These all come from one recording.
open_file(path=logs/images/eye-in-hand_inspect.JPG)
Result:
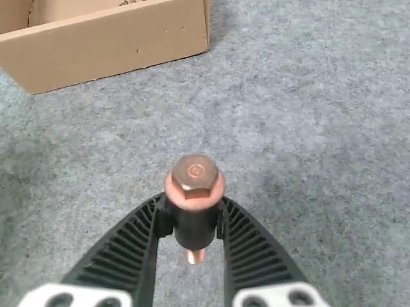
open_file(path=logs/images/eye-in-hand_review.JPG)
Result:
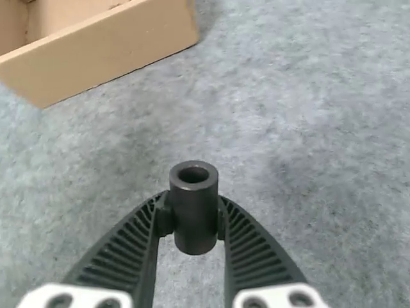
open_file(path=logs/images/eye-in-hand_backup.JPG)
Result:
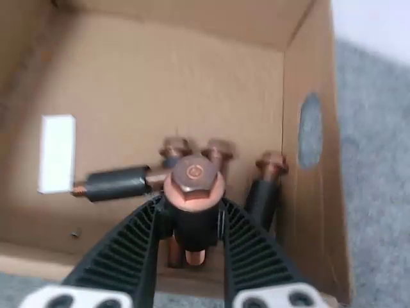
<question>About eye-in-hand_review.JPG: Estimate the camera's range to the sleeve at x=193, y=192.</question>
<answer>Around 11.1 cm.</answer>
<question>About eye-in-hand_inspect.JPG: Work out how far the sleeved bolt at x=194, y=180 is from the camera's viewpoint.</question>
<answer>Somewhere near 11.0 cm.</answer>
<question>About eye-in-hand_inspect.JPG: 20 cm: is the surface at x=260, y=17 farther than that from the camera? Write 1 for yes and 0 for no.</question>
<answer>1</answer>
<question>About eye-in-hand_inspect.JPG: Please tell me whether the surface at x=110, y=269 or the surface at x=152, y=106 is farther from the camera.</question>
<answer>It would be the surface at x=152, y=106.</answer>
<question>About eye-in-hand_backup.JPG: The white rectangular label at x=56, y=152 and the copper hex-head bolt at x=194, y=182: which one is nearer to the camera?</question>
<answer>The copper hex-head bolt is closer.</answer>
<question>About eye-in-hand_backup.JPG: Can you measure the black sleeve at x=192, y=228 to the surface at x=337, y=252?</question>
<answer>Close to 7.8 cm.</answer>
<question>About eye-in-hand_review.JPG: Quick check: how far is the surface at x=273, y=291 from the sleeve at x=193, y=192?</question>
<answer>About 4.6 cm.</answer>
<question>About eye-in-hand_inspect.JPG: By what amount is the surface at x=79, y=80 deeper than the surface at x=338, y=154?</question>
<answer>Roughly 4.5 cm farther from the camera.</answer>
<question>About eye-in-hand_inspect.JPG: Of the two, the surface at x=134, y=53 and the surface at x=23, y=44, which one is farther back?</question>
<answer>The surface at x=134, y=53 is deeper.</answer>
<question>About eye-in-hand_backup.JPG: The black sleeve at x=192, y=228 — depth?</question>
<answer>The depth is 12.0 cm.</answer>
